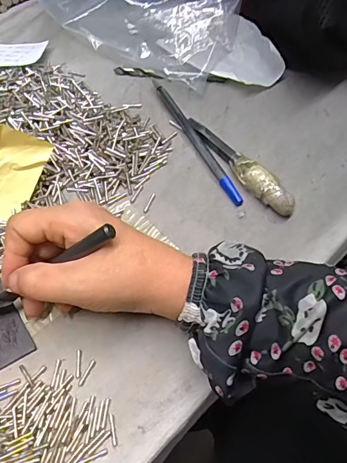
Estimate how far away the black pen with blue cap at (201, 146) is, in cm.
33.6
